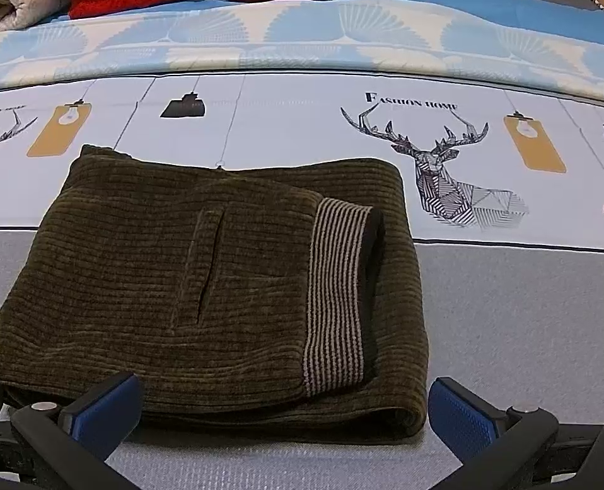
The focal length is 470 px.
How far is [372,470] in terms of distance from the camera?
281mm

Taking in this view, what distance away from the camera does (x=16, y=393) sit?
26.1cm

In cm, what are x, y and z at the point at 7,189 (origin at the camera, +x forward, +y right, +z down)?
(47.5, -34.5, -6.9)

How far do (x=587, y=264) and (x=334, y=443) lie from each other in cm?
31.0

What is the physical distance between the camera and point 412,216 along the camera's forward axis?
1.468 ft

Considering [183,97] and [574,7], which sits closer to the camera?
[183,97]

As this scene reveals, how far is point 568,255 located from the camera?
41.7 cm

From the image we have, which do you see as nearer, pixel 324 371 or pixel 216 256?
pixel 324 371

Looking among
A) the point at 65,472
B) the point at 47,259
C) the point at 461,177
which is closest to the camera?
the point at 65,472

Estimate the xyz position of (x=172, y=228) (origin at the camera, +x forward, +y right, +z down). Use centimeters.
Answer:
(34.4, -9.6, -1.3)

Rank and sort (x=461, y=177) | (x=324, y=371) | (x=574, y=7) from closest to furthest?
(x=324, y=371)
(x=461, y=177)
(x=574, y=7)

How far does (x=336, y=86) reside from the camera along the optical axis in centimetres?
61.5

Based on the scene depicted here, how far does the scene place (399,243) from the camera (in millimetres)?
365

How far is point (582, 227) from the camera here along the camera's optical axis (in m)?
0.45

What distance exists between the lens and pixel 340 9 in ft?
2.59

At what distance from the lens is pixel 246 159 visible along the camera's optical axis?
1.657ft

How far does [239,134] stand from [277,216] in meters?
0.24

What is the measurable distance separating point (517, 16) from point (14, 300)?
1.06 meters

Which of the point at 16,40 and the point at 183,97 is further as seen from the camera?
the point at 16,40

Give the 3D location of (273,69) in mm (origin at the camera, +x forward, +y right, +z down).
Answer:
(653, -40, -256)

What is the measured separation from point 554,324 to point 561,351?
0.03 m

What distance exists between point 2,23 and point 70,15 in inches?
6.40

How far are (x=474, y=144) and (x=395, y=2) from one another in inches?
17.37
